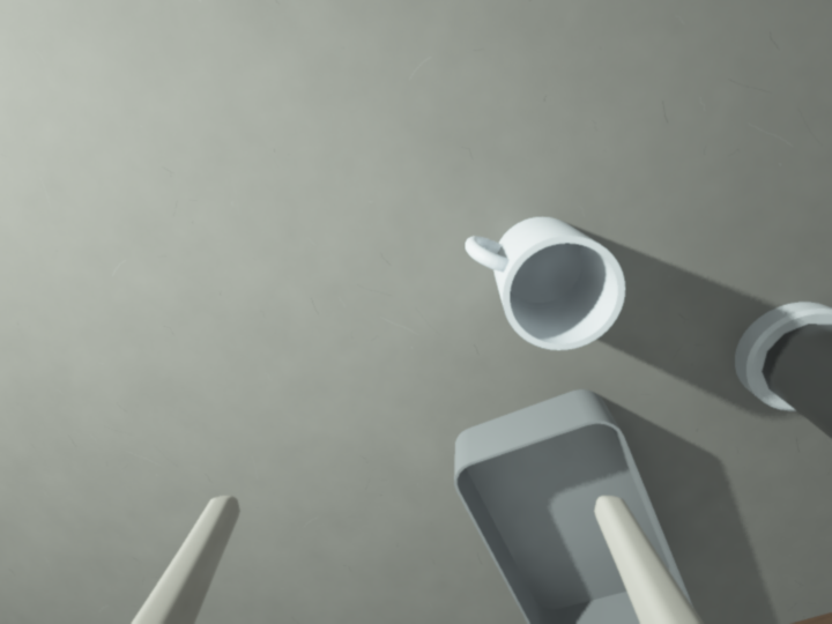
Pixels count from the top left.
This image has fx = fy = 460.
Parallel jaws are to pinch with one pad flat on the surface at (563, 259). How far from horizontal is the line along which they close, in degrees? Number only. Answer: 90
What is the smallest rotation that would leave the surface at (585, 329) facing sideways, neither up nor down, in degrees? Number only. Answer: 0
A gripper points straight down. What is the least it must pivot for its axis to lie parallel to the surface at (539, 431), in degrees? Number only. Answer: 0
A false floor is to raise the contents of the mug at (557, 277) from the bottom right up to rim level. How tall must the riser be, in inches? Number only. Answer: 3.5
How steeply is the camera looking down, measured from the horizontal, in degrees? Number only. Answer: 71
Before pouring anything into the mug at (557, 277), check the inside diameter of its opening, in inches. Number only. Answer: 2.6
